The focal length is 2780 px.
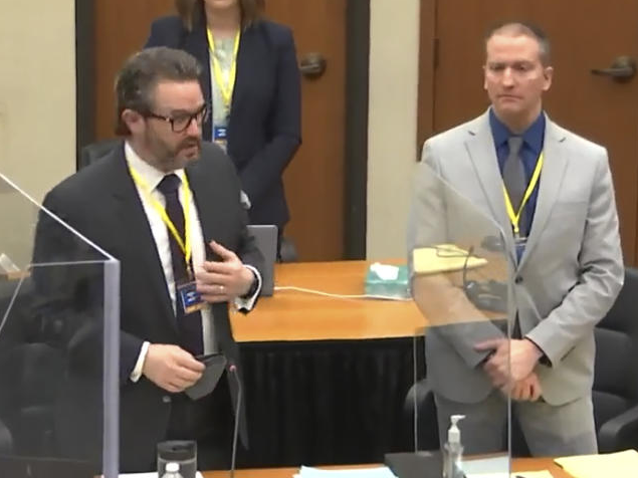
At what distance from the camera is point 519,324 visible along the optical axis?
6.18m

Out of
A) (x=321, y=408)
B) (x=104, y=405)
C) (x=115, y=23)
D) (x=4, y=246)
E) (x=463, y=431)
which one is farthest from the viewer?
(x=115, y=23)

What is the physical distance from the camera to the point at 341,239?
1195 centimetres

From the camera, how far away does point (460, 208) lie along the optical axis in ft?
16.3

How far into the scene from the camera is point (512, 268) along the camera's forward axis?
536 cm

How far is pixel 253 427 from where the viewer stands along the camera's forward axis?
7683 mm

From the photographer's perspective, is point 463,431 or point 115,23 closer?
point 463,431

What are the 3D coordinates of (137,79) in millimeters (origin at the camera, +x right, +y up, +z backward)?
(-360, 315, -5494)

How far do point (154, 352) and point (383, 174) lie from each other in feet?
21.5

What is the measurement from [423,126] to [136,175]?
6216 mm

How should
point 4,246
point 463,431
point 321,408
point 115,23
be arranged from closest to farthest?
point 4,246, point 463,431, point 321,408, point 115,23

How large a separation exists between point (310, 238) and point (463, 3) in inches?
47.2

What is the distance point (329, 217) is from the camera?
1190 cm

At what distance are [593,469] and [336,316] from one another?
2116 millimetres

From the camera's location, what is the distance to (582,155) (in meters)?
6.19

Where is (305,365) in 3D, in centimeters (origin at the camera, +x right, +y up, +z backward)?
(-4, -34, -754)

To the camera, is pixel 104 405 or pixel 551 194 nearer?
pixel 104 405

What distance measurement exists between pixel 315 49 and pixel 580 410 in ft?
18.1

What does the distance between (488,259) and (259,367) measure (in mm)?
2755

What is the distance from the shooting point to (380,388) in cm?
768

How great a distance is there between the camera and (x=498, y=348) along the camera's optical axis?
4876mm

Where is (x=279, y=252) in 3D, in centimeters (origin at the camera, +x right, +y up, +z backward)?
(-13, -4, -896)
